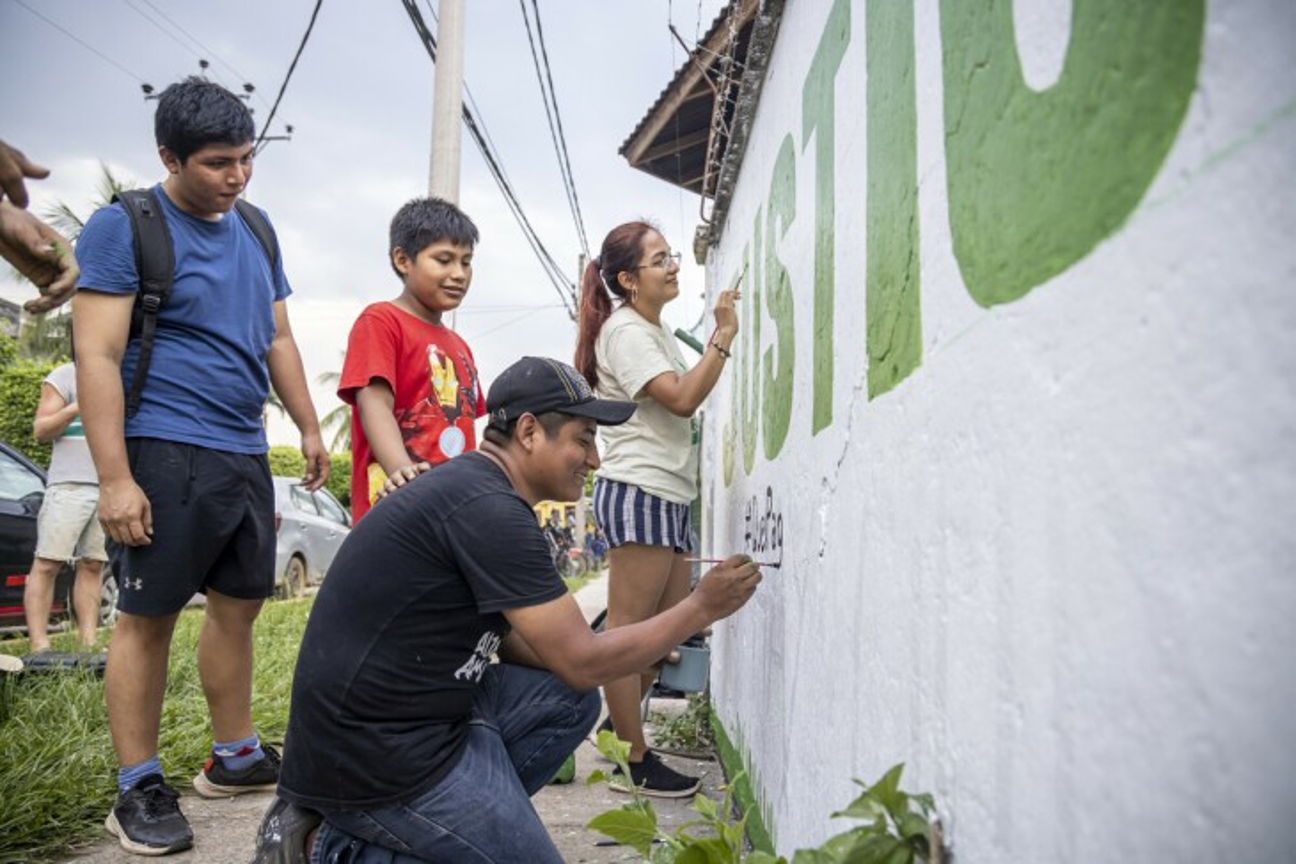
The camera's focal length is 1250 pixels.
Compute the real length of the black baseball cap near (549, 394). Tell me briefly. My estimate is 0.27 meters.
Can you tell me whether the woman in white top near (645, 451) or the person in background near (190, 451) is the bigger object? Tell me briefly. In real life, the person in background.
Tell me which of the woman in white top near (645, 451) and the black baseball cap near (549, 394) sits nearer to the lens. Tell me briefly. It looks like the black baseball cap is nearer.
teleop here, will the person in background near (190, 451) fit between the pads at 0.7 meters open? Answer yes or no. yes
